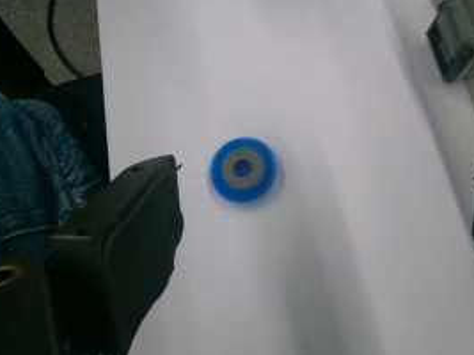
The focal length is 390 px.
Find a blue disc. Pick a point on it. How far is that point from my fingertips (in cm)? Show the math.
Where the fingertips would meet: at (322, 173), depth ≈ 11.2 cm
Blue disc: at (244, 164), depth ≈ 16.6 cm
Forward = object depth − fingertip depth = 16.6 − 11.2 = 5.4 cm
Right of the fingertips ≈ -2.9 cm
Down from the fingertips ≈ -0.1 cm
Total distance = √(forward² + right² + down²) = √(5.4² + (-2.9)² + (-0.1)²) = 6.1 cm
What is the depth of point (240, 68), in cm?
18.6
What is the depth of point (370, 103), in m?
0.177
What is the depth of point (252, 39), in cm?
19.1
